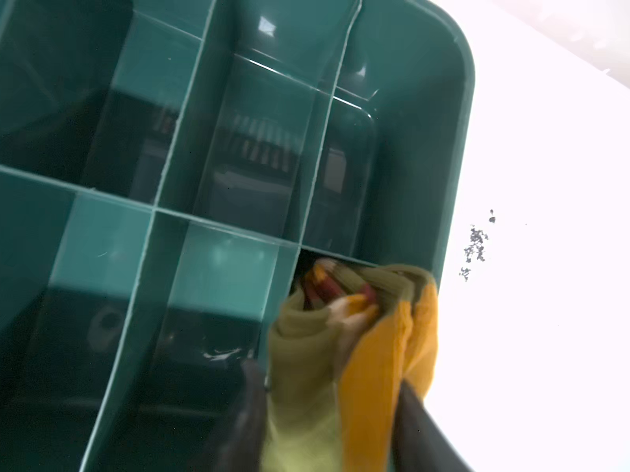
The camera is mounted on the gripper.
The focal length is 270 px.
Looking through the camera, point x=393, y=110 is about 0.180 meters away.
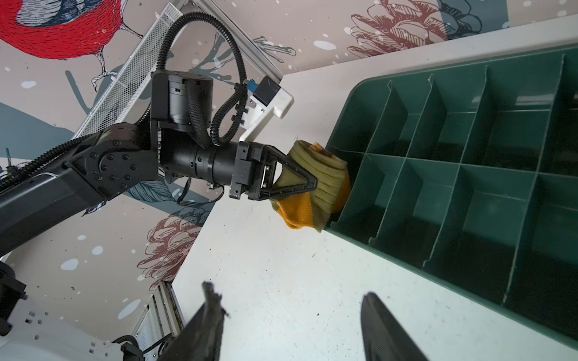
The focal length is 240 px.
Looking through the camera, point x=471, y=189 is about 0.290 meters away.
